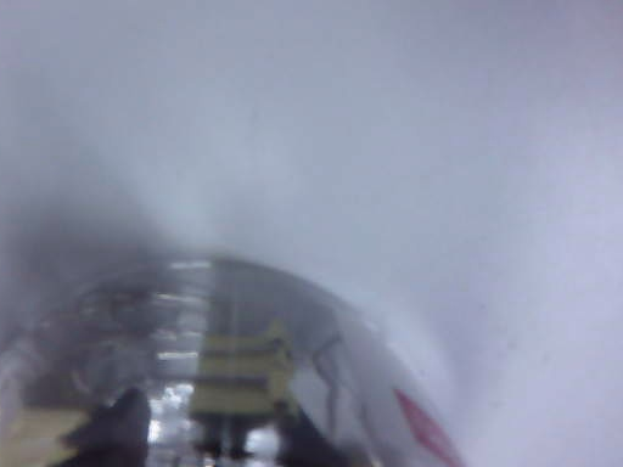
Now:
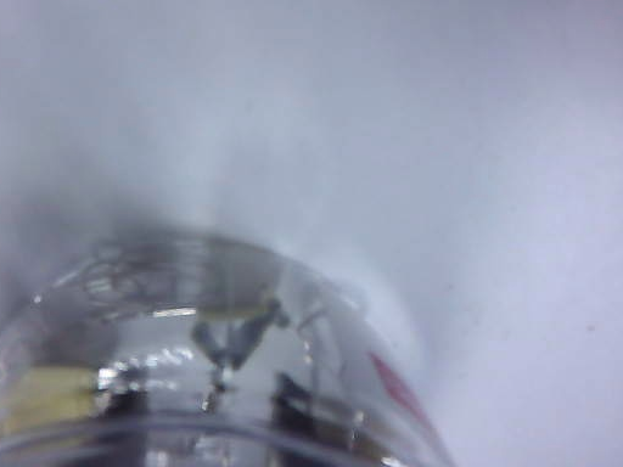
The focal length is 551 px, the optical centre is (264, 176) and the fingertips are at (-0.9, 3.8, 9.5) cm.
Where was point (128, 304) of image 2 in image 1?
[126, 336]
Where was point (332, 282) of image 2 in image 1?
[349, 304]
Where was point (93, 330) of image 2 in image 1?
[90, 365]
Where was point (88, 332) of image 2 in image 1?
[84, 368]
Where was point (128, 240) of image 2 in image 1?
[123, 263]
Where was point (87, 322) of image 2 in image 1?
[83, 356]
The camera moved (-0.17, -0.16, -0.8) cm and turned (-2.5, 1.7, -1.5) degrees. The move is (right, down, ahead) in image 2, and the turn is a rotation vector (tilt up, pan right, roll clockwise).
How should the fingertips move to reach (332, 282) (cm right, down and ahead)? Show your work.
Match in image 1: (349, 304)
Lens distortion: small
Without the rotation = (349, 304) rotated by (2.5, -1.7, 1.5) degrees = (329, 280)
Disparity in x = 329 - 332 = -3 px, too small to triangulate
Depth ≈ 11.8 cm
Right of the camera = (x - centre x) · depth / focal length = (332 - 264) · 11.8 / 551 = 1.5 cm
Down from the camera = (y - centre y) · depth / focal length = (282 - 176) · 11.8 / 551 = 2.3 cm
From the fingertips = (right, down, depth) - fingertips = (1.5, 2.3, 11.8) - (-0.9, 3.8, 9.5) = (2.4, -1.5, 2.3) cm
Would the fingertips close on that exact spot? no
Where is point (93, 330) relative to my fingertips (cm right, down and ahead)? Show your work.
Match in image 1: (90, 365)
Lens distortion: small
Without the rotation = (90, 365) rotated by (2.5, -1.7, 1.5) degrees = (70, 335)
Disparity in x = 70 - 93 = -23 px
Pixels from centre = 70 - 264 = -194 px
Depth = (focal length · move right - pixels from centre · move ahead) / disparity = (551 · (-0.17) - (-194) · (-0.8)) / (-23) = (-93.67 - 155.2) / (-23) = -248.87 / (-23) = 10.8 cm
Right of the camera = (x - centre x) · depth / focal length = (93 - 264) · 10.8 / 551 = -3.4 cm
Down from the camera = (y - centre y) · depth / focal length = (330 - 176) · 10.8 / 551 = 3.0 cm
From the fingertips = (right, down, depth) - fingertips = (-3.4, 3.0, 10.8) - (-0.9, 3.8, 9.5) = (-2.5, -0.8, 1.3) cm
Would the fingertips close on that exact spot? no
